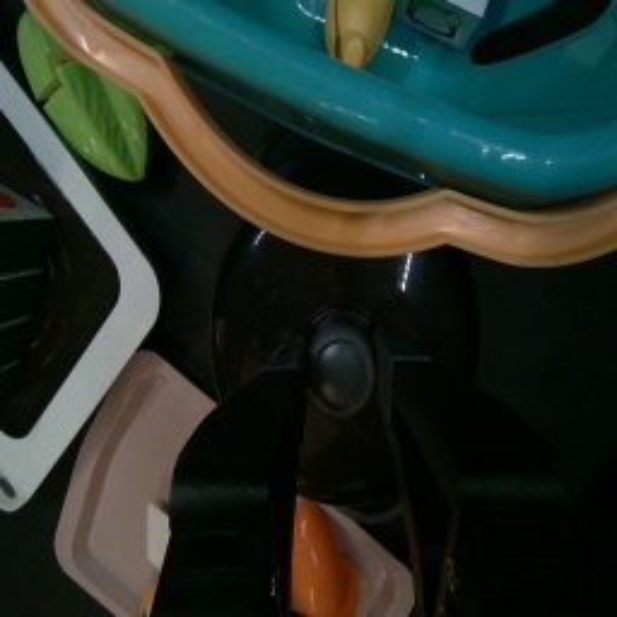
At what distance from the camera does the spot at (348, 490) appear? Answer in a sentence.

Seen from the camera, the spot at (348, 490) lies at a depth of 15.7 cm.

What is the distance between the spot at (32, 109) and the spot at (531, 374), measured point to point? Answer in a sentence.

The actual distance between the spot at (32, 109) and the spot at (531, 374) is close to 27.8 cm.

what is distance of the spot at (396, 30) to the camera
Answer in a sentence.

The depth of the spot at (396, 30) is 18.3 cm.

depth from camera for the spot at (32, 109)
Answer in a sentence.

Looking through the camera, the spot at (32, 109) is about 18.3 cm away.

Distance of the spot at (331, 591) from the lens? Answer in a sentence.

The camera is separated from the spot at (331, 591) by 21.4 cm.

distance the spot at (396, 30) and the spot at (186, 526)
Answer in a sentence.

The Euclidean distance from the spot at (396, 30) to the spot at (186, 526) measures 18.5 cm.

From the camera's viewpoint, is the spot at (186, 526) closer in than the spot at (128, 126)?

Yes

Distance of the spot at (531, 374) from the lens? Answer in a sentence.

The spot at (531, 374) is at a depth of 20.7 cm.

